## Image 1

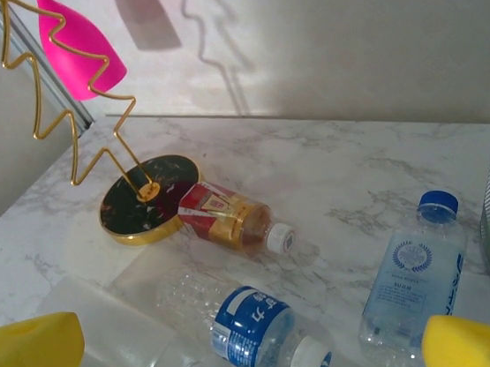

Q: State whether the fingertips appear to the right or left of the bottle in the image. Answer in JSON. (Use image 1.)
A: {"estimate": "left"}
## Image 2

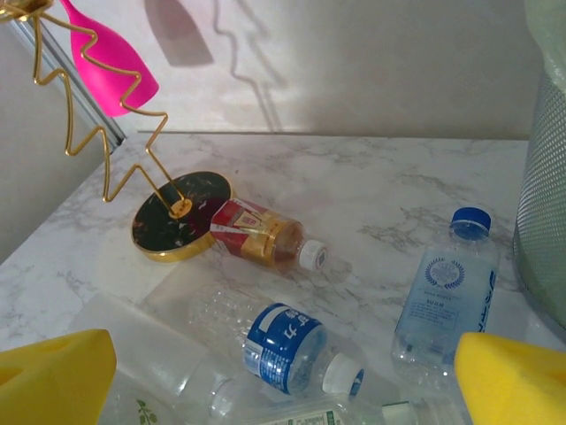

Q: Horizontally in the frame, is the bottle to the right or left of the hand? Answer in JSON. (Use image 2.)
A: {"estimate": "right"}
